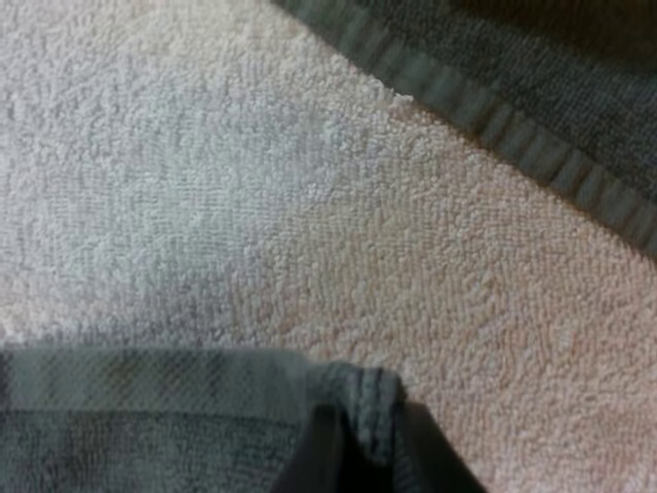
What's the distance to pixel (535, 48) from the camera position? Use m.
0.176 metres or so.

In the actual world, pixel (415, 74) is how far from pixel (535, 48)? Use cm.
roughly 3.4 centimetres

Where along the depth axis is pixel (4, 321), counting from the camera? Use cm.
Its depth is about 18.2 centimetres.

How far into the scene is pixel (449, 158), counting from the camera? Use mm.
The depth is 176 millimetres.

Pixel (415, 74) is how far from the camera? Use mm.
The camera is 177 millimetres from pixel (415, 74).

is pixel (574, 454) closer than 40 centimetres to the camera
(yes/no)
Yes

